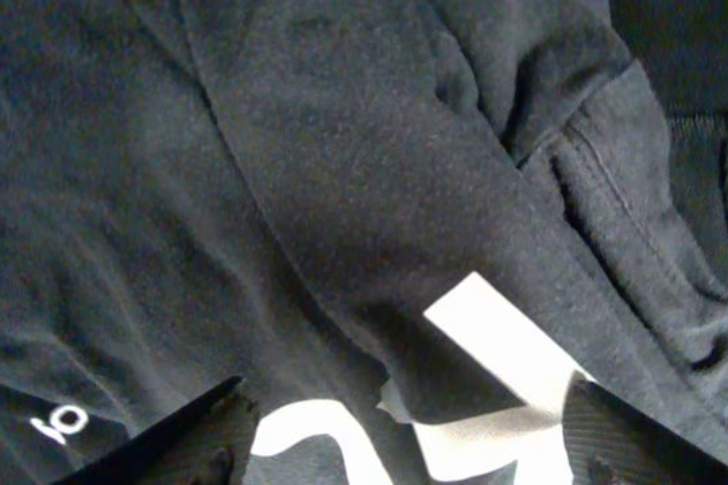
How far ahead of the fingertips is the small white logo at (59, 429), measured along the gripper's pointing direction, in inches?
0.9 inches.
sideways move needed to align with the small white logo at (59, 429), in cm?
Left by 10.4 centimetres.
